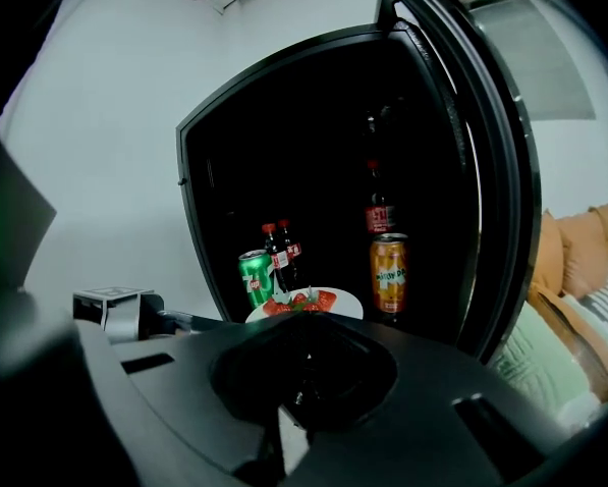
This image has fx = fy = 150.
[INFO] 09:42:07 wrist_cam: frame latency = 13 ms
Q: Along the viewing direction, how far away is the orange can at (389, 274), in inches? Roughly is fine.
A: Roughly 7 in.
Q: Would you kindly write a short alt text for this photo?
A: A gripper faces an open black compartment holding soft drinks and a plate of red food.
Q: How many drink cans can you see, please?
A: Two cans
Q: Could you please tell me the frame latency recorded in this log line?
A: The recorded frame latency is 13 ms.
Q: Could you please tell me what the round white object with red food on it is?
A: A plate
